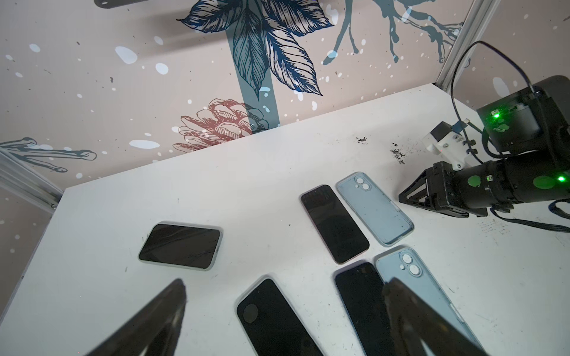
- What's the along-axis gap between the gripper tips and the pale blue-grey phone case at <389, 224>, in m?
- about 0.24 metres
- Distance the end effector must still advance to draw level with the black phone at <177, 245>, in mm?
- about 224 millimetres
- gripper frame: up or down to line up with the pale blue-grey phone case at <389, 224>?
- down
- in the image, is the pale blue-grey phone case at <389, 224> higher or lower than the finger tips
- higher
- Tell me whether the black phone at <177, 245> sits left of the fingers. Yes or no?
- yes
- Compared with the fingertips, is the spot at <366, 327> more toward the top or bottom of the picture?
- bottom
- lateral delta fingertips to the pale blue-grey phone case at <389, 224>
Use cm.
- right 20 centimetres
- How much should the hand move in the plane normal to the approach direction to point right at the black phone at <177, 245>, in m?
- left 0.21 metres and down 0.20 metres
